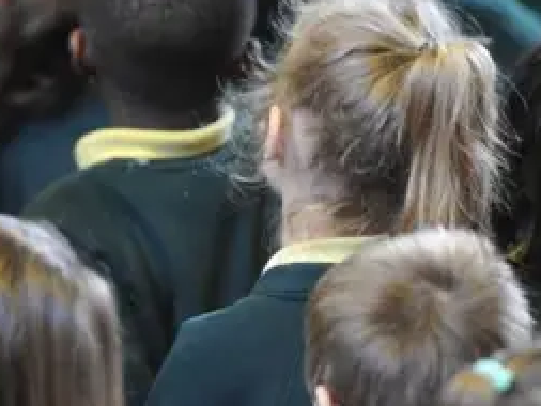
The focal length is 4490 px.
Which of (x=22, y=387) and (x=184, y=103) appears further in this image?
(x=184, y=103)

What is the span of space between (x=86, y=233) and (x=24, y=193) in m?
0.91

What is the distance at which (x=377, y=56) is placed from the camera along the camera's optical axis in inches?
179

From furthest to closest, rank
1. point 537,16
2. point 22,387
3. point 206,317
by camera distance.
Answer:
point 537,16, point 206,317, point 22,387

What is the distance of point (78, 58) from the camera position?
568 cm

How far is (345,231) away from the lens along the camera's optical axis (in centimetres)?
452

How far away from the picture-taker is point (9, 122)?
601cm

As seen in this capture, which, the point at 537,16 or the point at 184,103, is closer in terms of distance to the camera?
the point at 184,103

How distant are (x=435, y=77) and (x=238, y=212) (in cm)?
82

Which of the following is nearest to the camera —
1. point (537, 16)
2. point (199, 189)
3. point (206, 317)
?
point (206, 317)

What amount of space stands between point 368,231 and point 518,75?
0.24 meters

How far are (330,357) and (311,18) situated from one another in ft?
3.22

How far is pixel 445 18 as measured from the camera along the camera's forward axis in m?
4.88

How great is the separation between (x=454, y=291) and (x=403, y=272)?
5cm

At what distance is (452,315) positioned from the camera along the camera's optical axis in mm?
3702

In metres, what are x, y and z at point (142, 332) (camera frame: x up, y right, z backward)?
(-0.15, -0.15, -5.18)

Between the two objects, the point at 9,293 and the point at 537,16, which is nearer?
the point at 9,293

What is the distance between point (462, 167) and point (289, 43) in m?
0.35

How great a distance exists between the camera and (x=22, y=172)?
603 centimetres

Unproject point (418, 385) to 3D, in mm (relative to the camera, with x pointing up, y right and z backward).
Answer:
(-149, 120, -3654)

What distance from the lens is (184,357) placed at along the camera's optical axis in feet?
14.3

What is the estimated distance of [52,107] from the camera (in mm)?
5997

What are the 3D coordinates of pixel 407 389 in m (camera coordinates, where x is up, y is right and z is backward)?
(-0.15, 0.11, -3.66)
